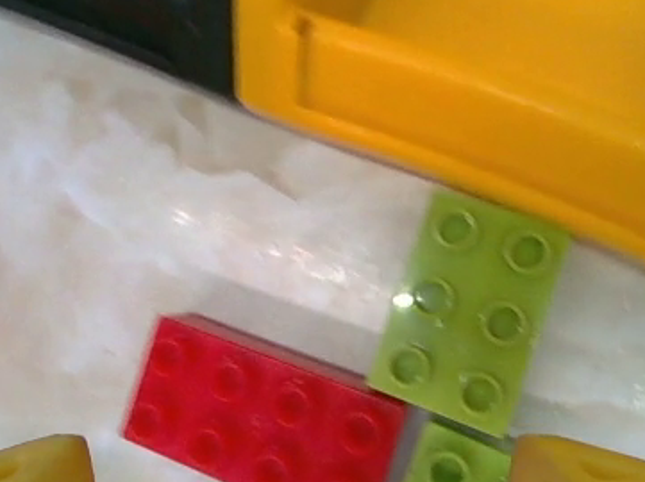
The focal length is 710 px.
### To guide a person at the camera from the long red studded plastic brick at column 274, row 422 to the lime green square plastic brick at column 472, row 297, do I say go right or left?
right

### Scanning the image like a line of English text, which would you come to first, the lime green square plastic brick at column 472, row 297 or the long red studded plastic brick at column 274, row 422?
the long red studded plastic brick

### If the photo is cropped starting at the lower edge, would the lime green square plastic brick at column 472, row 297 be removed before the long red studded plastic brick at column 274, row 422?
no

